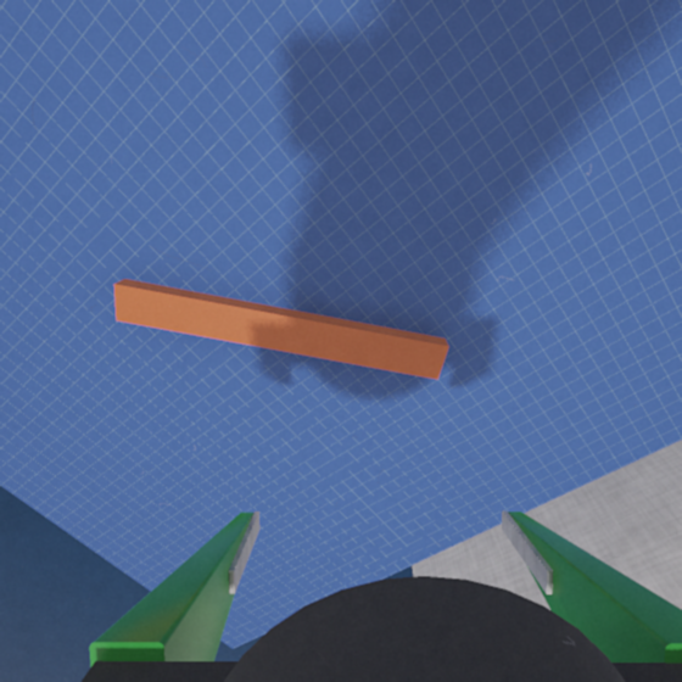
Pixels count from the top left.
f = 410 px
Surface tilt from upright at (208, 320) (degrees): 90 deg
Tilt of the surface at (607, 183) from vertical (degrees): 90 deg
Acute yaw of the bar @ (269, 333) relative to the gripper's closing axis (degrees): 11 deg
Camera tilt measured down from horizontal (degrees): 65 deg
